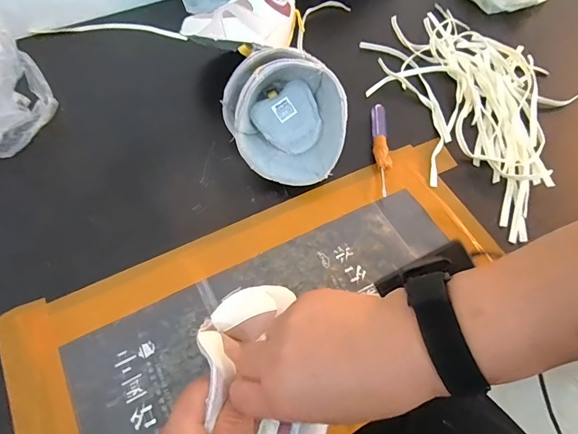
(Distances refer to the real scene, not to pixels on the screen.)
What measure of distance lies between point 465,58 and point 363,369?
438 mm

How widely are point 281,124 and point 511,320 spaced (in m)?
0.286

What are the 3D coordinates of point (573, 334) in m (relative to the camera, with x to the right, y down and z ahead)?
(0.138, 0.057, 0.188)

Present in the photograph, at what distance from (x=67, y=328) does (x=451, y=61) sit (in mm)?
521

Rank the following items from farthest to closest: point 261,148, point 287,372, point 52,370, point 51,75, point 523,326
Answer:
point 51,75
point 261,148
point 52,370
point 287,372
point 523,326

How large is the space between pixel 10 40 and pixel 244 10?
0.243 metres

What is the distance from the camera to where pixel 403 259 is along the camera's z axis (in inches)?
14.42

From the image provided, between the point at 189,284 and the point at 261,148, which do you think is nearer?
the point at 189,284

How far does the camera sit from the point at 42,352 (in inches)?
12.57

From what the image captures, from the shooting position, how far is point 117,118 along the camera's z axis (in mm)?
603

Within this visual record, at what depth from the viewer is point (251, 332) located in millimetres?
311

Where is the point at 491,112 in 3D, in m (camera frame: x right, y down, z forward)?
(0.240, -0.124, 0.460)

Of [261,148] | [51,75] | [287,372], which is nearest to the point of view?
[287,372]

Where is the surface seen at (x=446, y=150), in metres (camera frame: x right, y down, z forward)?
(0.178, -0.075, 0.438)

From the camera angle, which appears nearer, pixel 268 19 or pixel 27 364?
pixel 27 364

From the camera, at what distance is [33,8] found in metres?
0.543

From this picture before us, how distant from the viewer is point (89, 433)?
29.4 centimetres

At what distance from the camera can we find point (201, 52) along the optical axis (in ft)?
2.058

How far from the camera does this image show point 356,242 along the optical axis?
374mm

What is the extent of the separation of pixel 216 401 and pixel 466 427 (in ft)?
1.112

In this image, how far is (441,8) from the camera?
568 mm

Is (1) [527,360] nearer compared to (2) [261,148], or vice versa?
(1) [527,360]

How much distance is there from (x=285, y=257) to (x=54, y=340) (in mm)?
208
